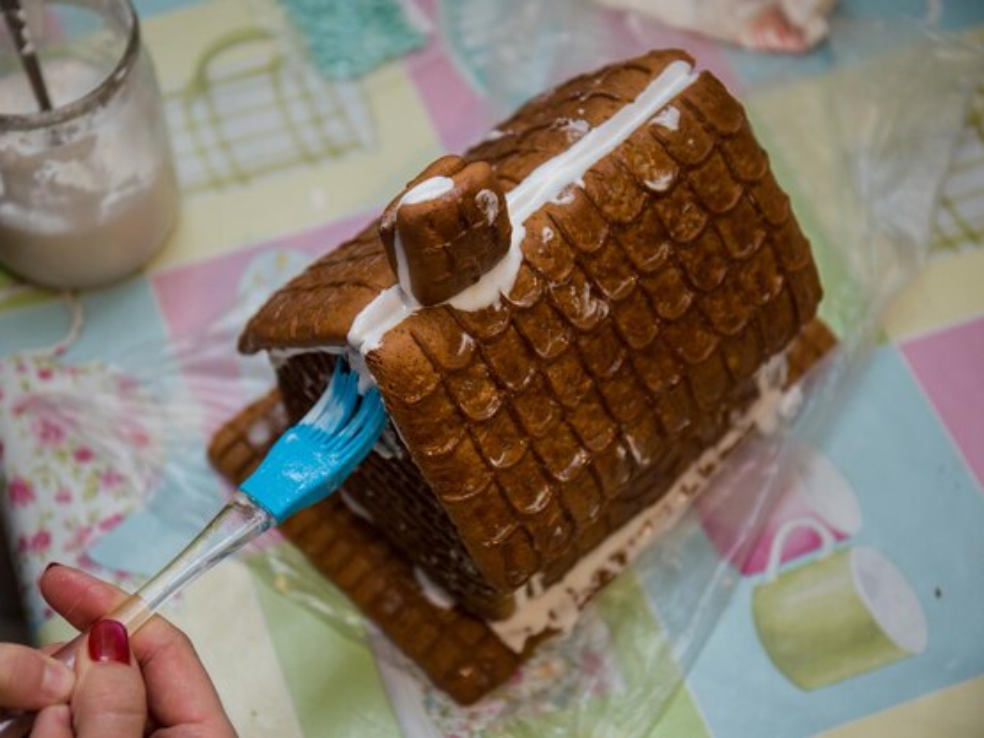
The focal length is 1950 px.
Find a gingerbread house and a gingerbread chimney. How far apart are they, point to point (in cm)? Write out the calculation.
Gingerbread house: pixel (540, 360), depth ≈ 55.6 cm
Gingerbread chimney: pixel (446, 229), depth ≈ 52.2 cm
Difference in the image plane ≈ 4.4 cm
Depth difference = 55.6 - 52.2 = 3.4 cm
Distance = √(difference in the image plane² + depth difference²) = √(4.4² + 3.4²) = 5.6 cm
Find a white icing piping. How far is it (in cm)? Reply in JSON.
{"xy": [524, 207], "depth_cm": 56.2}
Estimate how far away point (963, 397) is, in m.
0.68
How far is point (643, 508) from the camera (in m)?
0.65
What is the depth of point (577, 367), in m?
0.56
